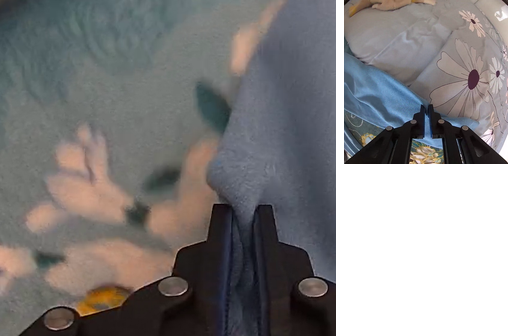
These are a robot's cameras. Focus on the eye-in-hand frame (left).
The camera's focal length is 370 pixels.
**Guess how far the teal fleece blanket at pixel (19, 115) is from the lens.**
0.155 m

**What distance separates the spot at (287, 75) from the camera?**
0.142 m

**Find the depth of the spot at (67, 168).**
0.157 m

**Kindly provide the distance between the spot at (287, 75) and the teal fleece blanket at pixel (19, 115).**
0.117 m

